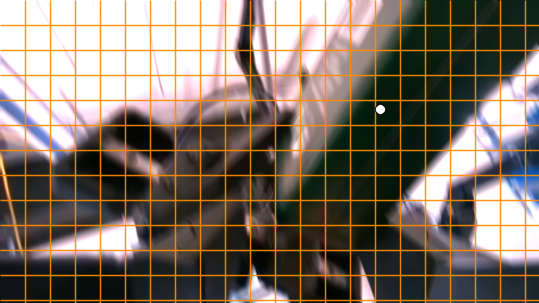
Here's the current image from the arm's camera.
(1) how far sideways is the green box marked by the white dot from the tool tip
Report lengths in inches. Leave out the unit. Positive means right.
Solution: 0.6
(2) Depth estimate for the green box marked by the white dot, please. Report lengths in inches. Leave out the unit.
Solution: 2.4
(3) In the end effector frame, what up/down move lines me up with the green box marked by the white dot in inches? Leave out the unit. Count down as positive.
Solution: -1.7
